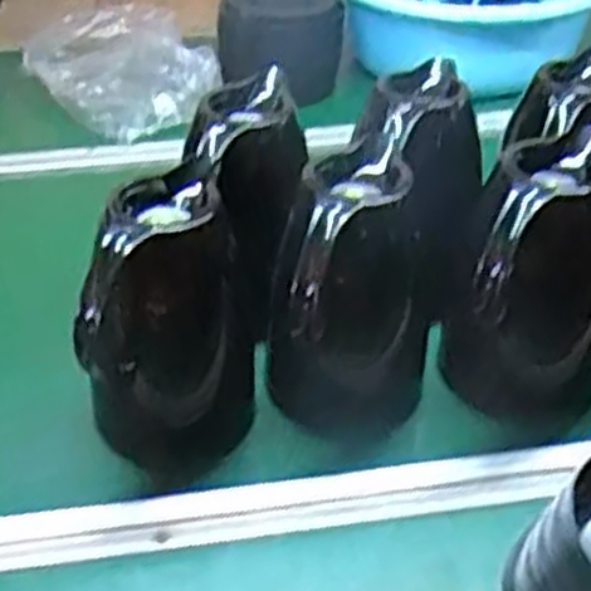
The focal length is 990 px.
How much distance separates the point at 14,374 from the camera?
91.8cm

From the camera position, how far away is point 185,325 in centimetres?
75.0

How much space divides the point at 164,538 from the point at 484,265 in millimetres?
295

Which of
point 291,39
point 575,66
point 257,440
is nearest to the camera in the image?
point 257,440

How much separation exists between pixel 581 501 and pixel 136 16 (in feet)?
3.19

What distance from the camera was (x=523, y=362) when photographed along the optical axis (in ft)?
2.62

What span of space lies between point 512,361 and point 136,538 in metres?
0.32

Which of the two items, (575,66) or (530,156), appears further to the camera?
(575,66)

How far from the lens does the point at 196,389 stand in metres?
0.76

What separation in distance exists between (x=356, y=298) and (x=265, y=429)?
127 millimetres

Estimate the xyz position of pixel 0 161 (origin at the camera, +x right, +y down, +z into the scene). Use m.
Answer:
(-0.338, -0.153, 1.109)

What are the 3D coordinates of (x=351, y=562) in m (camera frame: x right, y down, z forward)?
(0.037, 0.180, 0.685)

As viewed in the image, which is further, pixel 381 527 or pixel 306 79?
pixel 306 79

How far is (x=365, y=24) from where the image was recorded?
4.017ft

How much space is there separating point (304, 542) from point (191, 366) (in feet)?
0.51

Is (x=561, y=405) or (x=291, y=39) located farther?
(x=291, y=39)

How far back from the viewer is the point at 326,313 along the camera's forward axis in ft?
2.60

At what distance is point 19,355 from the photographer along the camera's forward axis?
3.056ft

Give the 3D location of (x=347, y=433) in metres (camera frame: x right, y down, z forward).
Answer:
(0.041, 0.110, 0.805)

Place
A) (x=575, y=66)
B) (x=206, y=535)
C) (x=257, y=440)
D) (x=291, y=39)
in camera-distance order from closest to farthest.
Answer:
(x=206, y=535) → (x=257, y=440) → (x=575, y=66) → (x=291, y=39)

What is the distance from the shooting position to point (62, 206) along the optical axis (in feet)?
3.45

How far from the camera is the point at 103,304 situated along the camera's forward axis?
2.215ft

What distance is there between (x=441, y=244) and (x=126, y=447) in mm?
291
